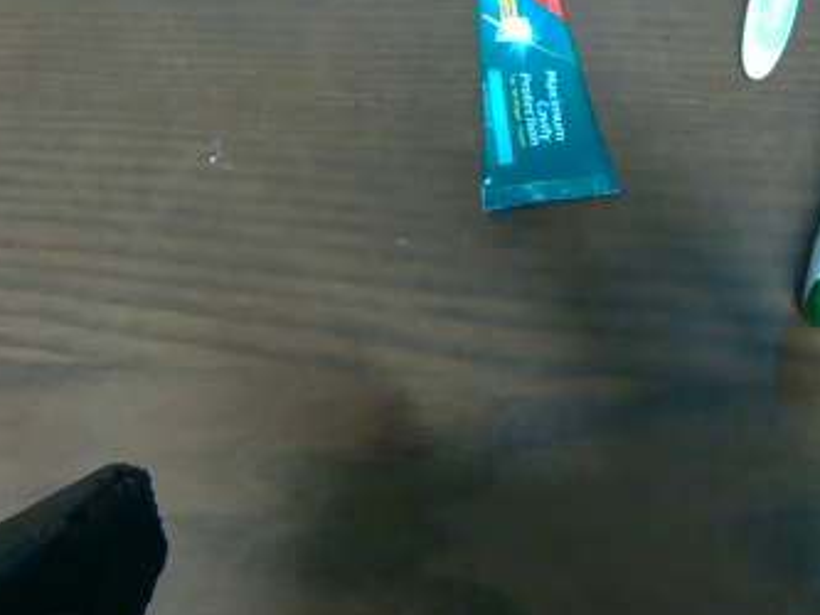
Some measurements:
Would a gripper entering from the right border of the photo reach the toothpaste tube near (547,161) sooner than one entering from the left border? Answer in JSON.

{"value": "yes"}

Which way should the toothpaste tube near (547,161) slide to get farther from the centre of the photo, right or left? Answer in JSON.

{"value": "right"}

